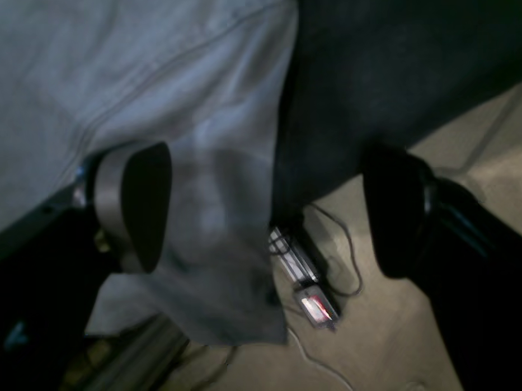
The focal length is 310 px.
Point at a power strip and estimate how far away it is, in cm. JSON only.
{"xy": [310, 292], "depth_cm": 88.0}
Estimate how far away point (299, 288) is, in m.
0.907
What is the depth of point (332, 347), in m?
0.996
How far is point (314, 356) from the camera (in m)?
1.027
